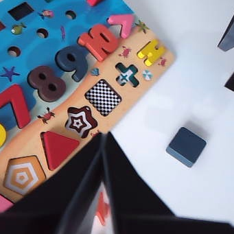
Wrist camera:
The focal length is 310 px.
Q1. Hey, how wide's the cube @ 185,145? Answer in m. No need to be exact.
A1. 0.03 m.

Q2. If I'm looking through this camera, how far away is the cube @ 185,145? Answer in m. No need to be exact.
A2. 0.34 m.

